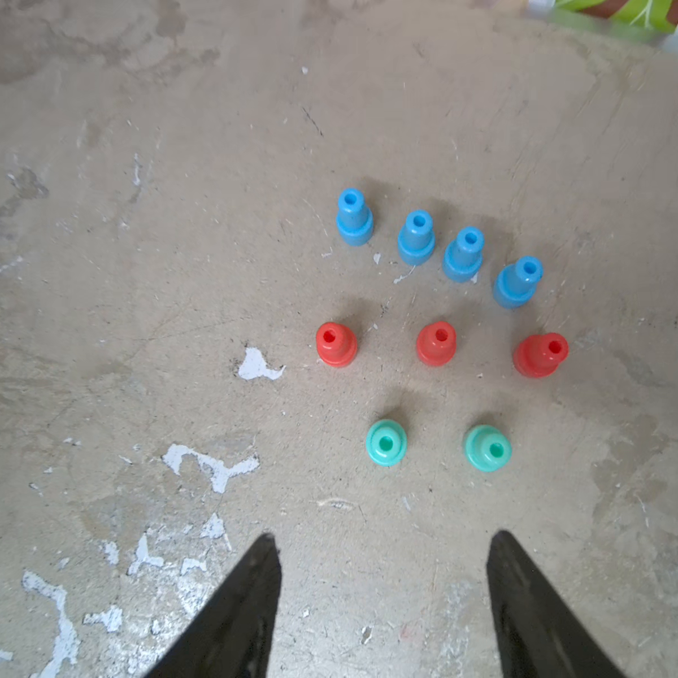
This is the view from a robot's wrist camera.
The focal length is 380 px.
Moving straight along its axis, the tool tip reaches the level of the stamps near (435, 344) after 13.9 centimeters.
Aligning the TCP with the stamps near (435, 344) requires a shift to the right.
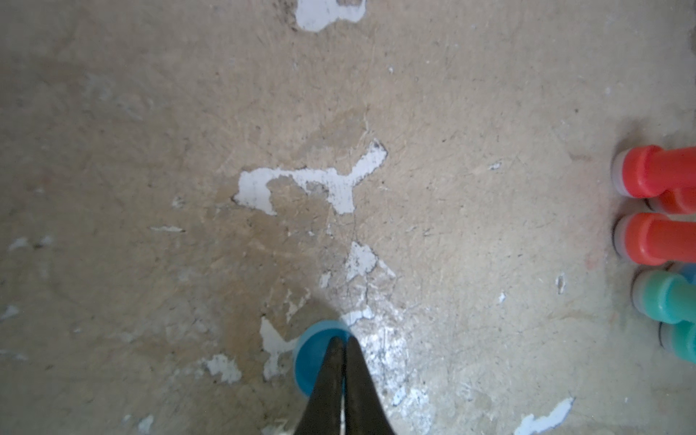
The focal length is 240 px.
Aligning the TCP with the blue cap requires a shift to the left.
